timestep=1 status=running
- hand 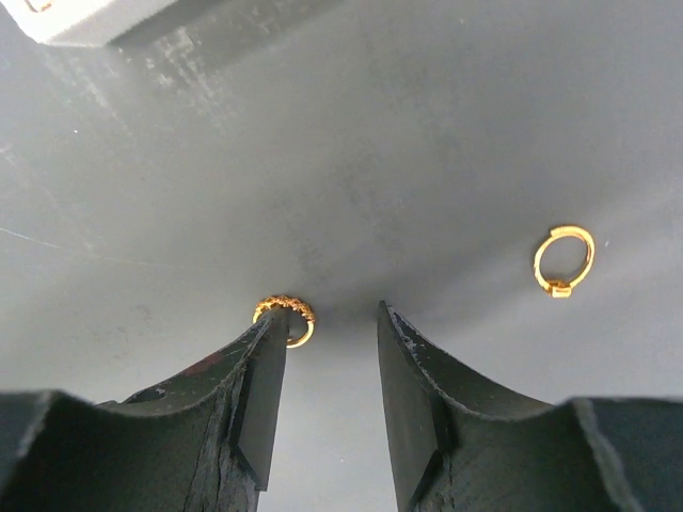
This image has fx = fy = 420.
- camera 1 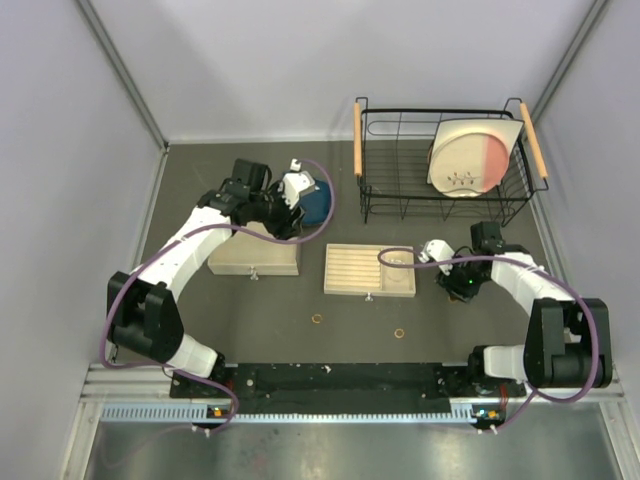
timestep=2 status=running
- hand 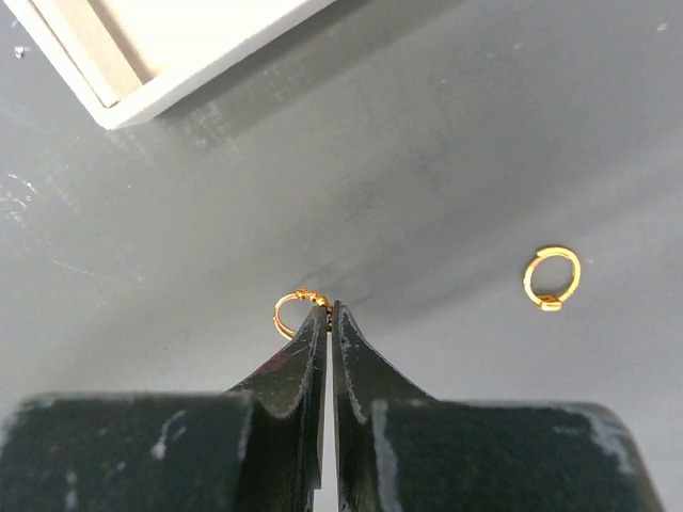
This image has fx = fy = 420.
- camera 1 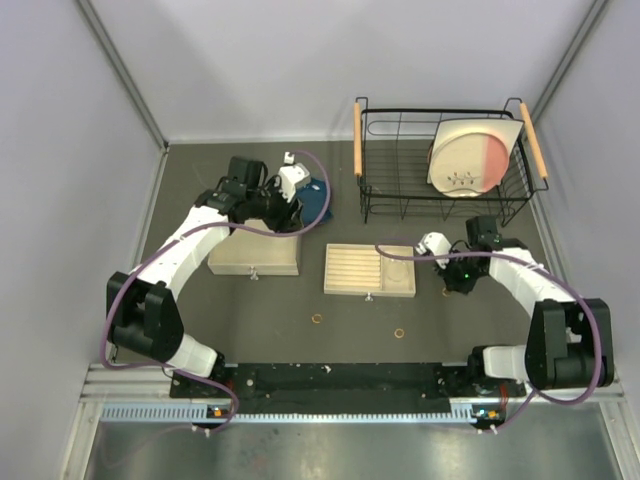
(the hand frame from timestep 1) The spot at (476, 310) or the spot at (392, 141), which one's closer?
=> spot at (392, 141)
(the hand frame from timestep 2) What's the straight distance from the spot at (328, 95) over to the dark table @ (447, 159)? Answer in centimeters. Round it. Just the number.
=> 5
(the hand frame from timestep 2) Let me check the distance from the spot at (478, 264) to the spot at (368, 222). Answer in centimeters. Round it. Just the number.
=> 5
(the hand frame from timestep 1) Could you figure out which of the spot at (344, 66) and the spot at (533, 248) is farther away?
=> spot at (533, 248)
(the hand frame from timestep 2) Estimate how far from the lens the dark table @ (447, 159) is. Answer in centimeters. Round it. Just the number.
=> 14
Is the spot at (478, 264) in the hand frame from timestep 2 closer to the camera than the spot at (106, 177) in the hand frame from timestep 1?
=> Nope
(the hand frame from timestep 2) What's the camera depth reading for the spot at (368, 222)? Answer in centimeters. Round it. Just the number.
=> 15
